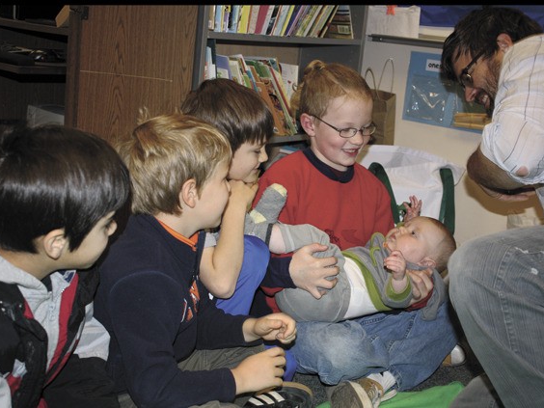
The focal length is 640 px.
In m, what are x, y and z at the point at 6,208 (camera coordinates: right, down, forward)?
(-0.47, 0.01, 1.15)

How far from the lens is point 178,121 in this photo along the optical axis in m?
1.56

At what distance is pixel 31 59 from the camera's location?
10.7 feet

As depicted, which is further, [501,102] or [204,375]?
[501,102]

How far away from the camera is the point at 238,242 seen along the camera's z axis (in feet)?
5.34

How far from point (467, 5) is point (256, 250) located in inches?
81.6

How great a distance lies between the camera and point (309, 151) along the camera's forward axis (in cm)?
226

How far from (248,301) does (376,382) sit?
1.55 feet

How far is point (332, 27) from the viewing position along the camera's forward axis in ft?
11.0

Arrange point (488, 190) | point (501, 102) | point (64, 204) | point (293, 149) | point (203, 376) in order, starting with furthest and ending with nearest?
point (293, 149) > point (488, 190) > point (501, 102) > point (203, 376) > point (64, 204)

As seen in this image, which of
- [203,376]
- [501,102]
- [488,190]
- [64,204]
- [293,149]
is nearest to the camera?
[64,204]

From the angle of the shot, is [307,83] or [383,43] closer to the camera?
[307,83]

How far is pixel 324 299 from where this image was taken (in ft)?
6.06

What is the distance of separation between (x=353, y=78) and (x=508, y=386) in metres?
1.20

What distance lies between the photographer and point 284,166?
2168 millimetres

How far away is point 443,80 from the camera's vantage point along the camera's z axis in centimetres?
327

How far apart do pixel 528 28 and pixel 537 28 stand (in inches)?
3.2

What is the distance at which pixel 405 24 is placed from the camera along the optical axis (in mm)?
3290

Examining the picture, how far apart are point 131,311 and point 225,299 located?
0.44m

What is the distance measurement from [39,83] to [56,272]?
3215 mm

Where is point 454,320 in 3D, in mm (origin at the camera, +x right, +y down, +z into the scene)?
(605, 386, 2134)

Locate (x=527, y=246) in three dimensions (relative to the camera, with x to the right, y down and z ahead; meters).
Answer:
(0.58, 0.10, 1.46)

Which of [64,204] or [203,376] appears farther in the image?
[203,376]
